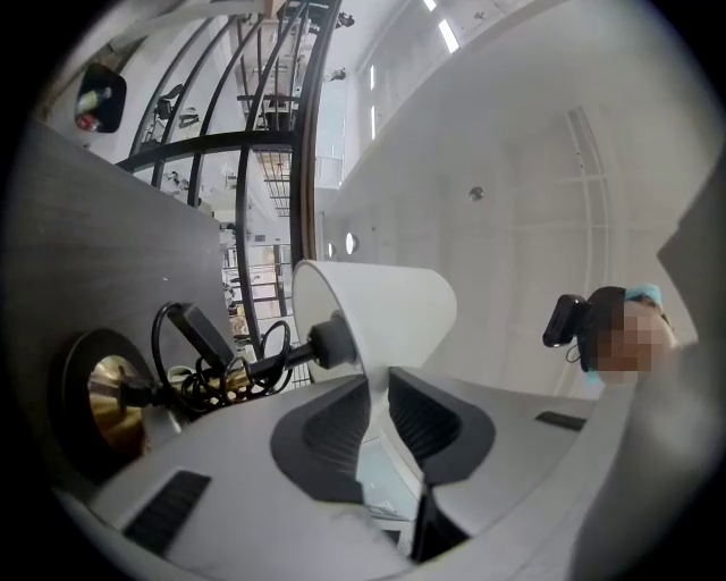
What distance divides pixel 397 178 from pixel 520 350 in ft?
11.629

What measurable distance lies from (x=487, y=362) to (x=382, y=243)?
11.598 ft

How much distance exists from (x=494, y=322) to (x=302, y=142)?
275.3cm

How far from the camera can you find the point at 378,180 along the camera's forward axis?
3.164 meters

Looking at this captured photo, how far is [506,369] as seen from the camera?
74.58 inches

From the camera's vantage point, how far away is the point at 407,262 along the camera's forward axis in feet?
12.287

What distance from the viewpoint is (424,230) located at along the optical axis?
3.151m

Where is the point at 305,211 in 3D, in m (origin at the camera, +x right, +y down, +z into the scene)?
(-0.188, -0.223, 0.457)

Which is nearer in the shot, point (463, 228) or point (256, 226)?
point (463, 228)

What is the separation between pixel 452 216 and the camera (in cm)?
253.2

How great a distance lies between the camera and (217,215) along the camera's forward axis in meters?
4.084

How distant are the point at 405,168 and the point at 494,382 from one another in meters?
3.865

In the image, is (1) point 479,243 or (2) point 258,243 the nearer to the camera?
(1) point 479,243

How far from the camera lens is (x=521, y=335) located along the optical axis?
1.725 m

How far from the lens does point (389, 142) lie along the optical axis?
6.663 ft

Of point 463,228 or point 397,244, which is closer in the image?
point 463,228

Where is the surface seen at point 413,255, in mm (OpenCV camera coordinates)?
(921, -682, 3553)

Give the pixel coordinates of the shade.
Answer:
(381, 312)
